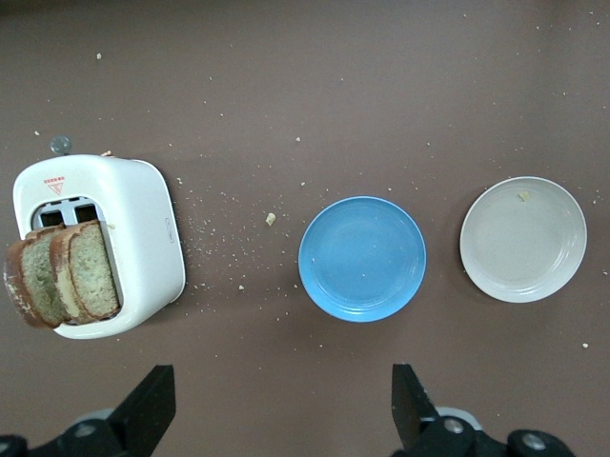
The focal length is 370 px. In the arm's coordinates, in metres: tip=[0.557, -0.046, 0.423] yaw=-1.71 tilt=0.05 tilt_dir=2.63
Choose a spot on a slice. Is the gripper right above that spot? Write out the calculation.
Slice: at (79, 257)
Going straight down, the gripper lands at: (306, 237)
Gap right in the image: about -0.234 m
Gap up in the image: about 0.012 m, after correcting for the viewing angle (in raw pixels, the point is below the landing spot)
Image right, in the arm's axes = (cos(yaw), sin(yaw)) = (cos(-1.71), sin(-1.71)) = (-0.139, -0.990)
Image up, in the arm's axes = (-sin(yaw), cos(yaw)) = (0.990, -0.139)
Move = gap right * image right + gap up * image up = -0.234 * (-0.139, -0.990) + 0.012 * (0.990, -0.139) = (0.044, 0.230) m
Goal = tip + move = (0.557, -0.046) + (0.044, 0.230) = (0.601, 0.184) m
Distance to move = sqrt(0.044^2 + 0.230^2) = 0.234 m
Lined up (within 0.02 m)? 0.234 >= 0.02, so no
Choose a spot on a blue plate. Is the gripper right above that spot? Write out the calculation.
Blue plate: at (363, 248)
Going straight down, the gripper lands at: (306, 237)
Gap right in the image: about 0.089 m
Gap up in the image: about -0.021 m
Image right, in the arm's axes = (cos(yaw), sin(yaw)) = (cos(-1.71), sin(-1.71)) = (-0.139, -0.990)
Image up, in the arm's axes = (-sin(yaw), cos(yaw)) = (0.990, -0.139)
Move = gap right * image right + gap up * image up = 0.089 * (-0.139, -0.990) + (-0.021) * (0.990, -0.139) = (-0.033, -0.085) m
Goal = tip + move = (0.557, -0.046) + (-0.033, -0.085) = (0.524, -0.131) m
Distance to move = sqrt((-0.033)^2 + (-0.085)^2) = 0.091 m
Lined up (within 0.02 m)? 0.091 >= 0.02, so no
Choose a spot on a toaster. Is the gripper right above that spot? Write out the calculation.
Toaster: at (69, 189)
Going straight down, the gripper lands at: (306, 237)
Gap right in the image: about -0.270 m
Gap up in the image: about 0.082 m
Image right, in the arm's axes = (cos(yaw), sin(yaw)) = (cos(-1.71), sin(-1.71)) = (-0.139, -0.990)
Image up, in the arm's axes = (-sin(yaw), cos(yaw)) = (0.990, -0.139)
Move = gap right * image right + gap up * image up = -0.270 * (-0.139, -0.990) + 0.082 * (0.990, -0.139) = (0.119, 0.256) m
Goal = tip + move = (0.557, -0.046) + (0.119, 0.256) = (0.676, 0.210) m
Distance to move = sqrt(0.119^2 + 0.256^2) = 0.282 m
Lined up (within 0.02 m)? 0.282 >= 0.02, so no
